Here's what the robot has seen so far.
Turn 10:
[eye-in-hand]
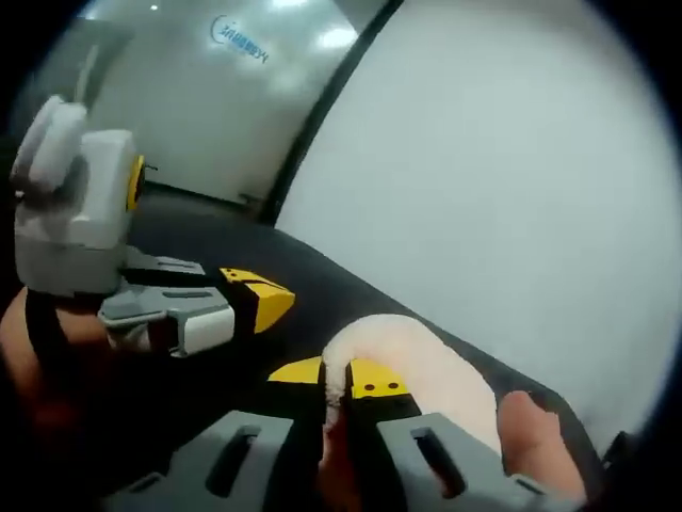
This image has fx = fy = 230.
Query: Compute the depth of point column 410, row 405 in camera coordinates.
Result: About 0.067 m
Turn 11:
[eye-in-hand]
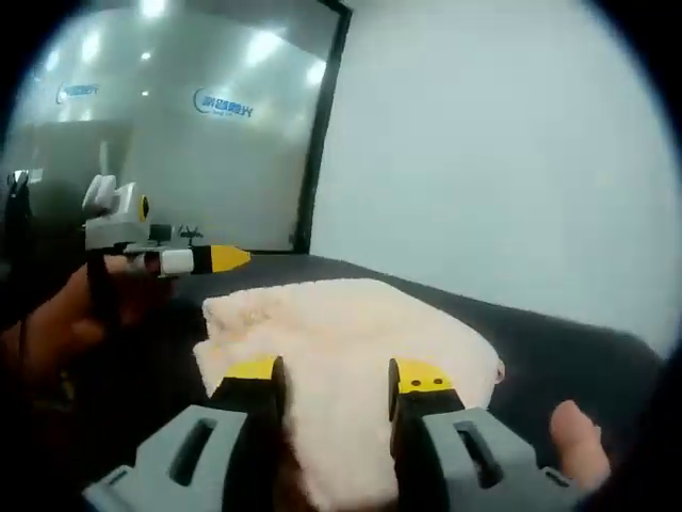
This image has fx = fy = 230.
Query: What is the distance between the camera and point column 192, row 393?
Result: About 0.110 m
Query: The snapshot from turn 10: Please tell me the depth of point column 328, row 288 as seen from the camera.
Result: About 0.468 m
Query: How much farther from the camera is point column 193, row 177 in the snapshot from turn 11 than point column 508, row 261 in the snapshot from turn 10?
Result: 0.156 m
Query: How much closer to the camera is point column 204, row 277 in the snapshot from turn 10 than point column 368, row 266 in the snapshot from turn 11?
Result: 0.636 m
